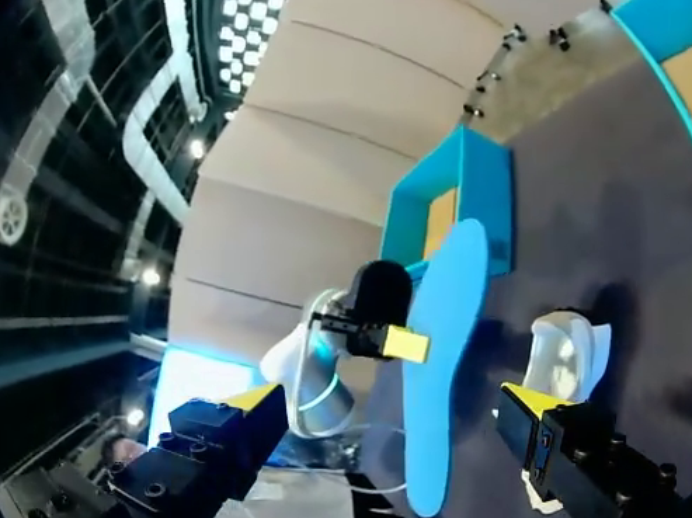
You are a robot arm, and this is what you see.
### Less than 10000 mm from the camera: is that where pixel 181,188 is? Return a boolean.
true

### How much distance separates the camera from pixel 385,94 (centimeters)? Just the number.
216.2

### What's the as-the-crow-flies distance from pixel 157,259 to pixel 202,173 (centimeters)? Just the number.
510.1

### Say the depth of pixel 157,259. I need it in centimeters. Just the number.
563.9

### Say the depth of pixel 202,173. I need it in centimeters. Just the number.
174.7

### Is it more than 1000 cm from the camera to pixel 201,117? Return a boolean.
false

